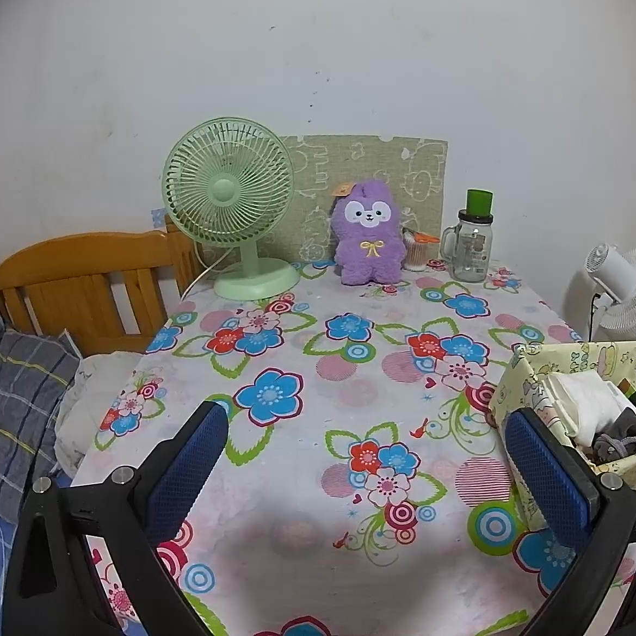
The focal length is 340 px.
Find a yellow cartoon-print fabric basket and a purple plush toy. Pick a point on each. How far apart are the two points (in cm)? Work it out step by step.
Yellow cartoon-print fabric basket: pixel (517, 379), depth ≈ 28.8 cm
Purple plush toy: pixel (365, 222), depth ≈ 63.1 cm
Difference in the image plane ≈ 27.3 cm
Depth difference = 63.1 - 28.8 = 34.3 cm
Total distance = sqrt(difference in the image plane^2 + depth difference^2) = sqrt(27.3^2 + 34.3^2) = 43.8 cm
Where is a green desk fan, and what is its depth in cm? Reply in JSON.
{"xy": [226, 178], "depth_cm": 44.1}
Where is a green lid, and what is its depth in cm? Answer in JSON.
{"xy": [477, 197], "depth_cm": 60.0}
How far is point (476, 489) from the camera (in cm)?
26.8
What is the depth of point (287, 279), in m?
0.639
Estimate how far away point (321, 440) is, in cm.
32.3
